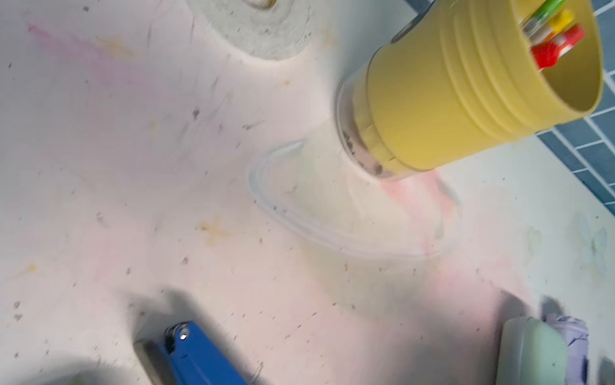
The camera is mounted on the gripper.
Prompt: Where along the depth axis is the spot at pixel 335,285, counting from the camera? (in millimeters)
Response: About 292 mm from the camera.

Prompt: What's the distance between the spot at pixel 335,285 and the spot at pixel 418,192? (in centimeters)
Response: Roughly 15.0 cm in a straight line.

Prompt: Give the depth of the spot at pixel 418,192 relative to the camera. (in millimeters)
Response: 379 mm from the camera.

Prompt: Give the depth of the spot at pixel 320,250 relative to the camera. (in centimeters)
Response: Somewhere near 29.0 cm.

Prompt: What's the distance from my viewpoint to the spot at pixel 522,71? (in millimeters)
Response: About 207 mm from the camera.

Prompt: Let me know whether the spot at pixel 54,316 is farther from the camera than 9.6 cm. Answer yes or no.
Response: Yes.

